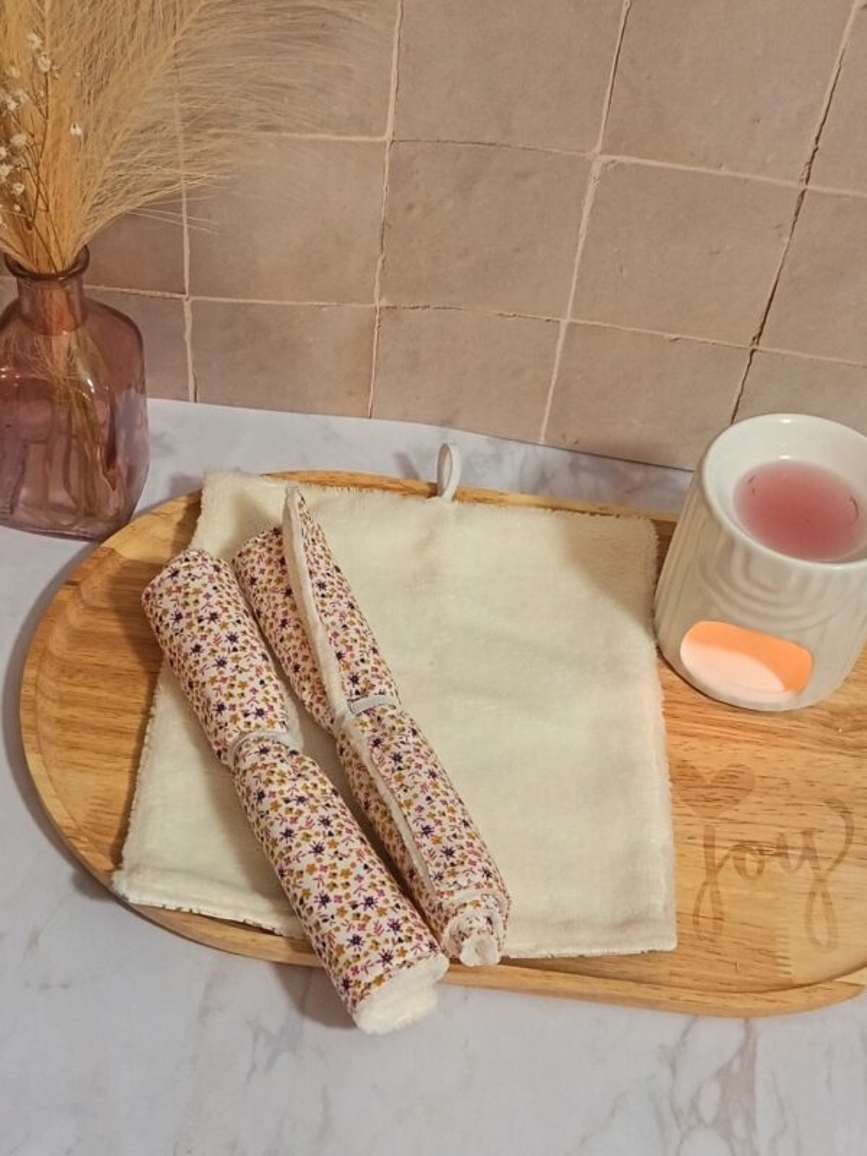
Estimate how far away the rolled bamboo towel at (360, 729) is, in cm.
73.3
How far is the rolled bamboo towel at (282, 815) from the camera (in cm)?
71.0
